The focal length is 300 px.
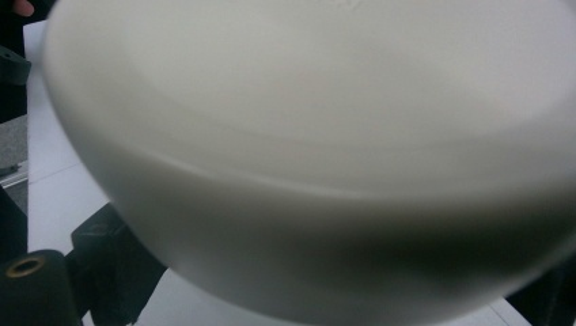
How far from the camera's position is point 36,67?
0.284 meters

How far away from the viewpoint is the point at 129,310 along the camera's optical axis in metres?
0.068

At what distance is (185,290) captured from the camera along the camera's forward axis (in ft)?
0.504

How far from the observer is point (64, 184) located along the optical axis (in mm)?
201

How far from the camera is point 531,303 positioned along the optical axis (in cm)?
7.0

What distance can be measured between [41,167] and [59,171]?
15 millimetres

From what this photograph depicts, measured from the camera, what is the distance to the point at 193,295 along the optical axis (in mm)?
151

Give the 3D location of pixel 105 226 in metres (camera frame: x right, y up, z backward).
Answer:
(-0.039, -0.014, -0.063)

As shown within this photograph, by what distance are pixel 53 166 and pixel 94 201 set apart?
52mm

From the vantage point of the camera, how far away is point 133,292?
0.069 meters

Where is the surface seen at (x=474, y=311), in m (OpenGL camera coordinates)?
(0.089, -0.071, -0.138)

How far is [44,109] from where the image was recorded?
250 millimetres
